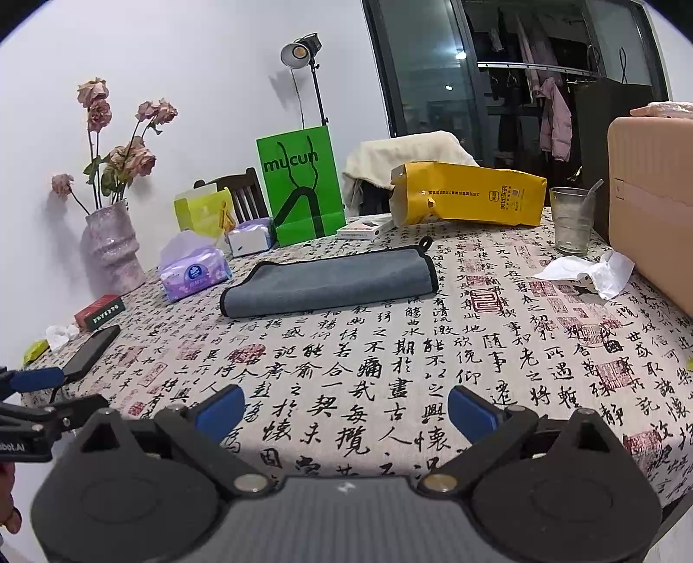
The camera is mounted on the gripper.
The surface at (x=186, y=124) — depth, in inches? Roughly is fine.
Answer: Somewhere near 40 in.
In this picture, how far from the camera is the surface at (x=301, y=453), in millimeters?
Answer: Its depth is about 221 mm.
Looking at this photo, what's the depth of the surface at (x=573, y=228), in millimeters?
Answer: Around 424 mm.
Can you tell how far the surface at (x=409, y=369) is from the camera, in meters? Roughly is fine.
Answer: Roughly 0.29 m from the viewpoint.
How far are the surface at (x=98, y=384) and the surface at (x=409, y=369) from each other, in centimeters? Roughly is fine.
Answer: About 42 cm.
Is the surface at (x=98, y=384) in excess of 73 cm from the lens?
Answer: no
